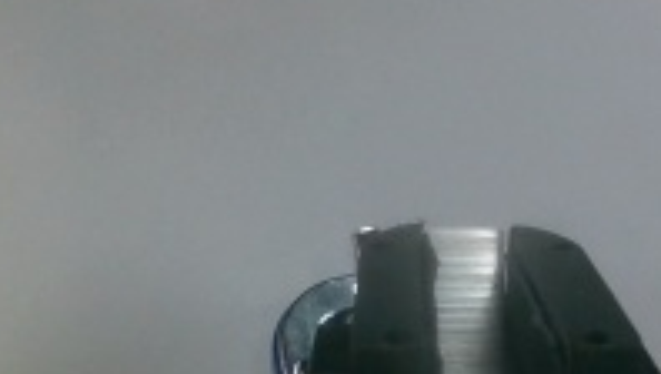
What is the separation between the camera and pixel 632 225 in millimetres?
184

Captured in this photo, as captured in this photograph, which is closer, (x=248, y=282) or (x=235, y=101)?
(x=248, y=282)

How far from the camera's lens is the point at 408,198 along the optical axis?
0.196m

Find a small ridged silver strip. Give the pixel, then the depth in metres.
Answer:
(469,302), 0.094 metres

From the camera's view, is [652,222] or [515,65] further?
[515,65]

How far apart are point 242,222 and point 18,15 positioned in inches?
4.62

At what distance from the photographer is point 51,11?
0.254m

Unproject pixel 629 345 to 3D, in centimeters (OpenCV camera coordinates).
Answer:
(3.1, 1.7, 7.2)

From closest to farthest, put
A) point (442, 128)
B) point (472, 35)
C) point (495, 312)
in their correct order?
point (495, 312)
point (442, 128)
point (472, 35)

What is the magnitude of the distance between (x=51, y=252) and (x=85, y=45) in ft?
0.253

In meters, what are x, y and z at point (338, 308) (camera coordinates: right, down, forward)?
(0.002, 0.028, 0.163)

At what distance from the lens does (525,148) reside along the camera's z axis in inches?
7.96

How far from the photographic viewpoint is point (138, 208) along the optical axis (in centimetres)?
20.2

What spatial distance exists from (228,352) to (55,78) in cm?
11.2

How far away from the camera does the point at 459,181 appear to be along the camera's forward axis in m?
0.197

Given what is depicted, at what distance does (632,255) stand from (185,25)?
6.14 inches

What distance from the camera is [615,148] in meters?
0.199

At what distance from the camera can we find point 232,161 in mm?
209
